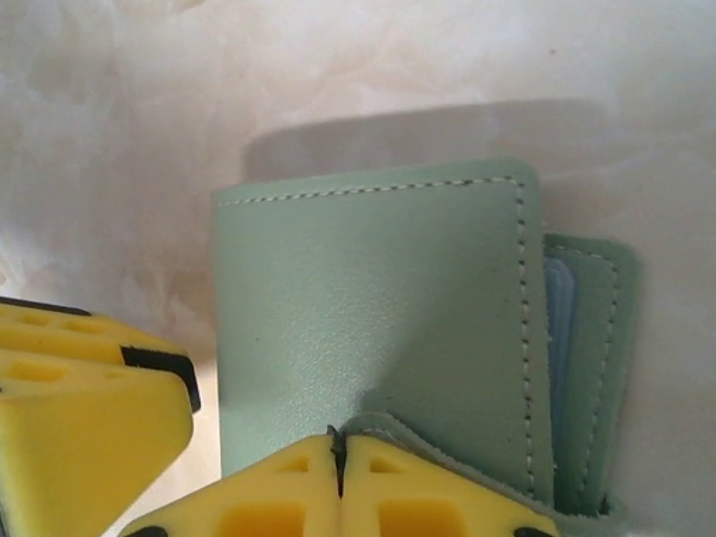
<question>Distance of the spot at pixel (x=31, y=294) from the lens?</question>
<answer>around 7.8 inches</answer>
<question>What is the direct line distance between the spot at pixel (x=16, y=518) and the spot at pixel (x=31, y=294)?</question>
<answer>around 5.3 inches</answer>
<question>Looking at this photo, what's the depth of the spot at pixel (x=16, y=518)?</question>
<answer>around 3.3 inches</answer>
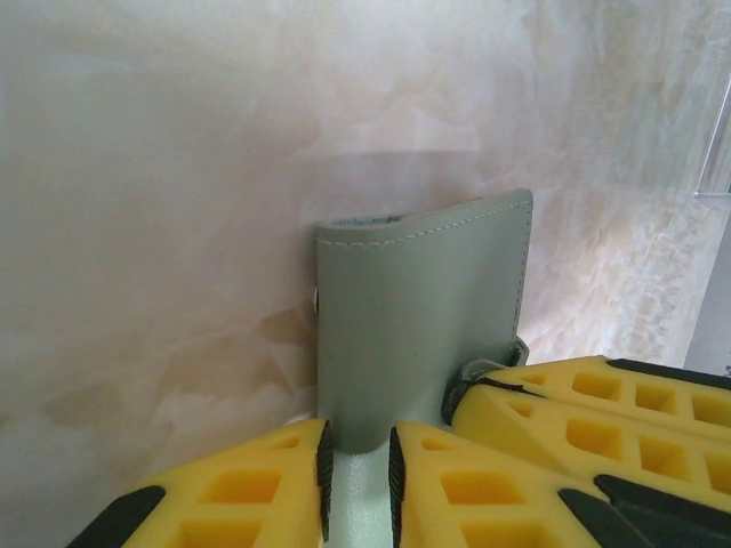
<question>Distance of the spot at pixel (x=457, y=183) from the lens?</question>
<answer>around 4.8 inches</answer>
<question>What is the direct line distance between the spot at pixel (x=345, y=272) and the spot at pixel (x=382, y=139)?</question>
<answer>around 1.3 inches</answer>
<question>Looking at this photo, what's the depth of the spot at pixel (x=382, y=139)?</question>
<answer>around 3.9 inches</answer>
